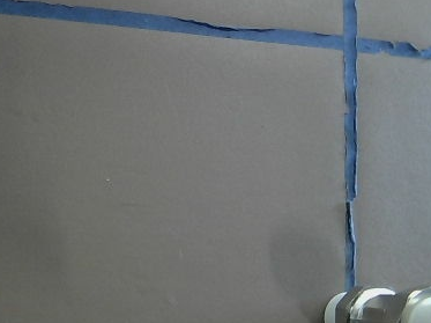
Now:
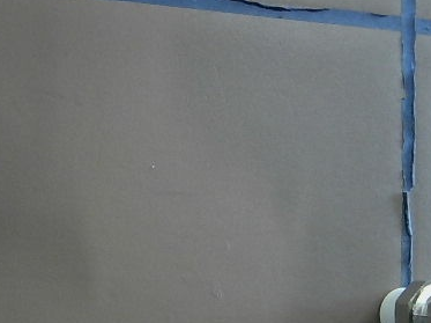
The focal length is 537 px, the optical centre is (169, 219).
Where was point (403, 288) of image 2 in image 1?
[345, 293]
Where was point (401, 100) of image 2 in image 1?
[344, 115]
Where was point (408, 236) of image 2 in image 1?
[351, 244]
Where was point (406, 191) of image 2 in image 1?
[349, 201]
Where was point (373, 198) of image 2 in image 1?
[318, 208]
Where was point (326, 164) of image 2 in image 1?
[273, 176]
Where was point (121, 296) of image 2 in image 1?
[78, 305]
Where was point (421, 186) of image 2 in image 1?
[363, 196]
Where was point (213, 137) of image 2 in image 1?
[165, 151]
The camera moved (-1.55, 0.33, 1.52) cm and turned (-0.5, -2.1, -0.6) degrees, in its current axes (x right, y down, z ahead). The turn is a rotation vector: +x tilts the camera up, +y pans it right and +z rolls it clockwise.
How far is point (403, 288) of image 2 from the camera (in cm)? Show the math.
Same point in image 1: (345, 293)
Lens distortion: small
With the camera's turn undone = (345, 293) rotated by (0.5, 2.1, 0.6) degrees = (366, 291)
Shift in x = 366 - 403 = -37 px
Pixels from centre = 366 - 169 = 197 px
Depth = (focal length · move right - pixels from centre · move ahead) / shift = (537 · (-1.55) - 197 · 1.52) / (-37) = (-832.35 - 299.44) / (-37) = -1131.79 / (-37) = 30.6 cm
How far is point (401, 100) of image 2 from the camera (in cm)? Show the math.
Same point in image 1: (344, 115)
Lens distortion: small
With the camera's turn undone = (344, 115) rotated by (0.5, 2.1, 0.6) degrees = (367, 111)
Shift in x = 367 - 401 = -34 px
Pixels from centre = 367 - 169 = 198 px
Depth = (focal length · move right - pixels from centre · move ahead) / shift = (537 · (-1.55) - 198 · 1.52) / (-34) = (-832.35 - 300.96) / (-34) = -1133.31 / (-34) = 33.3 cm
